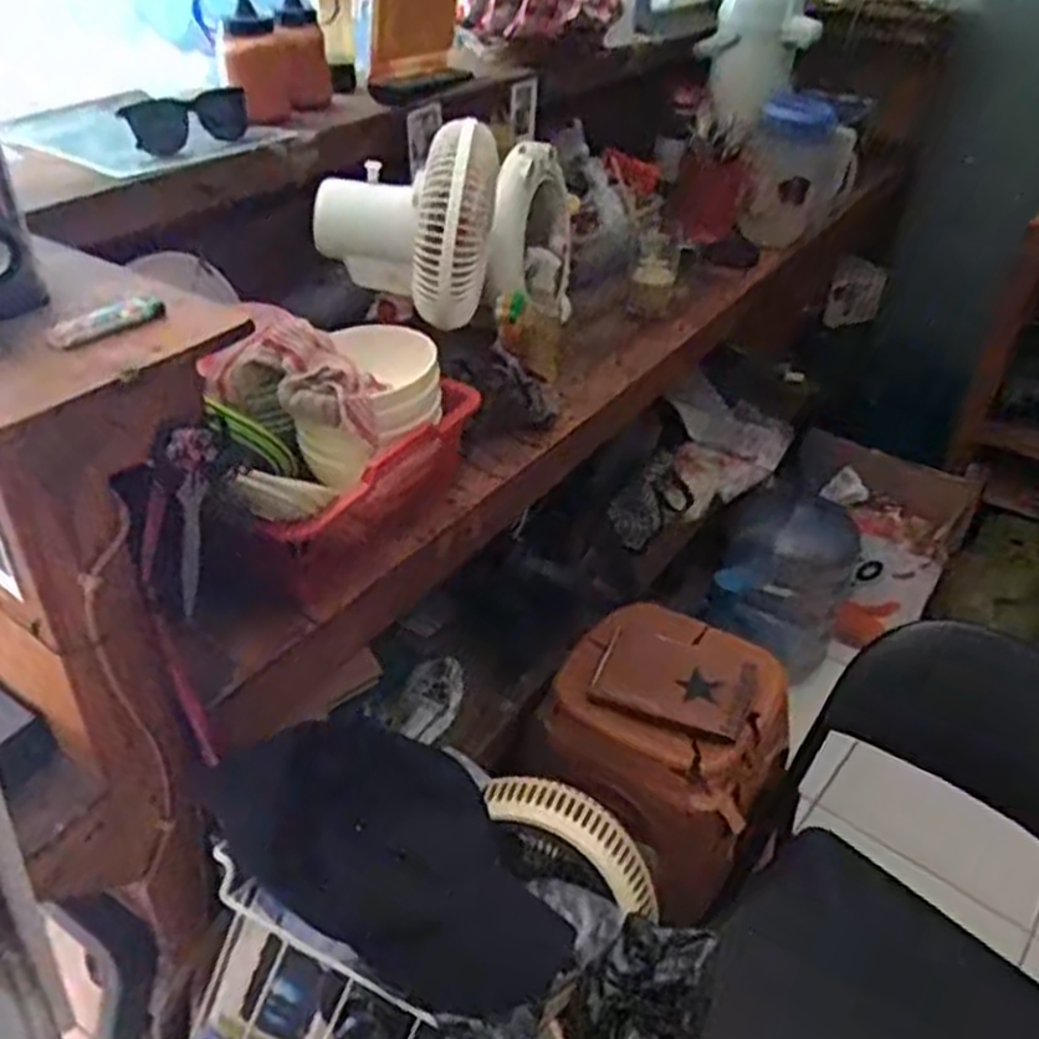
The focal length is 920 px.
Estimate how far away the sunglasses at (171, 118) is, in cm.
95.9
